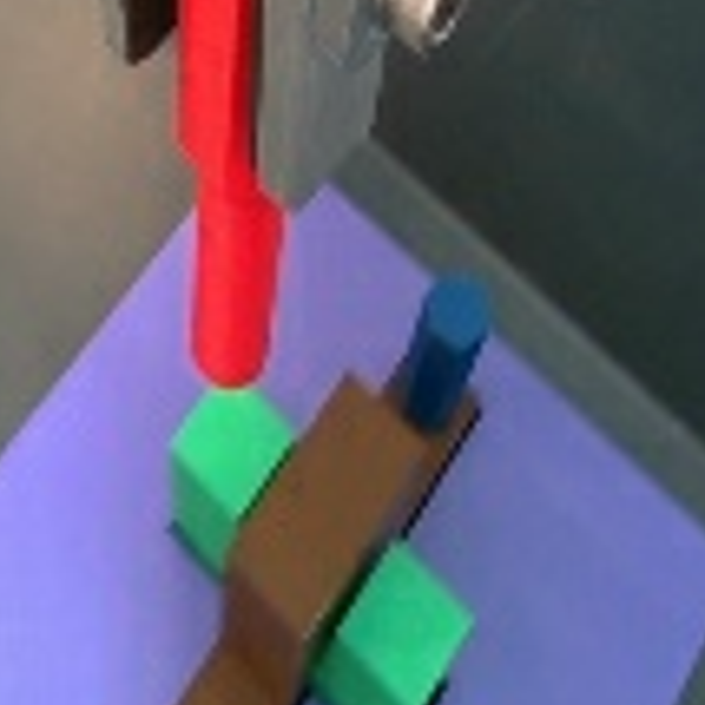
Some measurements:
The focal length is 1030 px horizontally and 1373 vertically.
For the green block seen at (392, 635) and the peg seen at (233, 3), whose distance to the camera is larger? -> the green block
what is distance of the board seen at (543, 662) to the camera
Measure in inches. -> approx. 15.2in
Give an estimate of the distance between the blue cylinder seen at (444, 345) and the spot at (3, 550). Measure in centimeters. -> approx. 16.9cm
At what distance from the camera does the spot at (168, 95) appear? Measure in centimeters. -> approx. 51.3cm
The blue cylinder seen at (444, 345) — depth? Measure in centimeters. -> approx. 35.2cm
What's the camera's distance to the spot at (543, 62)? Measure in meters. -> approx. 0.438m
